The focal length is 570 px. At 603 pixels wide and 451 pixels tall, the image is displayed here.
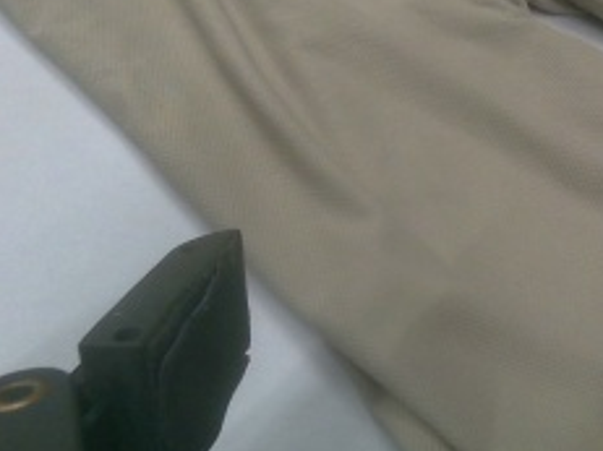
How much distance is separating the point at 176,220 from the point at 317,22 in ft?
0.299

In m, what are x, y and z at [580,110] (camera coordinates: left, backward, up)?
(-0.092, -0.176, 0.038)

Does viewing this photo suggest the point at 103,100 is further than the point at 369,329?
Yes

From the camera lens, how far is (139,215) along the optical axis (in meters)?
0.164

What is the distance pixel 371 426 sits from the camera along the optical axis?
130mm

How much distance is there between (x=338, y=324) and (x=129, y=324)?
7.9cm

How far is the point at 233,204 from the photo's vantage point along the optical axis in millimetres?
164

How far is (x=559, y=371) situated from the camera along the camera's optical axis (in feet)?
0.433

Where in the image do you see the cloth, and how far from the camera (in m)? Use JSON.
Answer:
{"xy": [418, 113], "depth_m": 0.181}

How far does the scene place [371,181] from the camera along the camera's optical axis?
0.548 ft

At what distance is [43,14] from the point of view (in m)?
0.208

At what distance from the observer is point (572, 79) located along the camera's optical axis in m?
0.186

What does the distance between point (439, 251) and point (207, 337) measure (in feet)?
0.290

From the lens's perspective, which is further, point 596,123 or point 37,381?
point 596,123

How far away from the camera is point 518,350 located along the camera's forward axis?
0.136 meters

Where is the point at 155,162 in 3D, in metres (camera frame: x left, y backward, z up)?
(0.042, -0.173, 0.018)

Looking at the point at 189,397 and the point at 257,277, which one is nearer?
the point at 189,397

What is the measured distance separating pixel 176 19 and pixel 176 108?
0.135 feet
